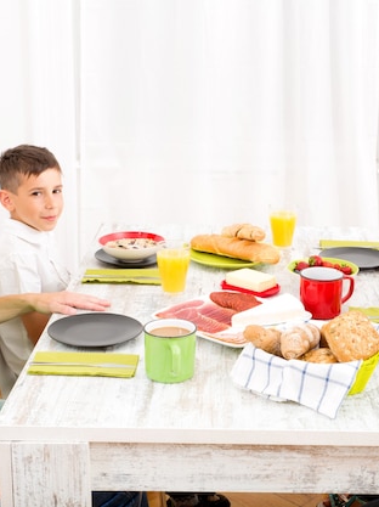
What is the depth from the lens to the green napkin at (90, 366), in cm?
158.5
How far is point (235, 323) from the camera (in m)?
1.720
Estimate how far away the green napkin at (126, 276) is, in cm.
214.8
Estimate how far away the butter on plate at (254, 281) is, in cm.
205.9
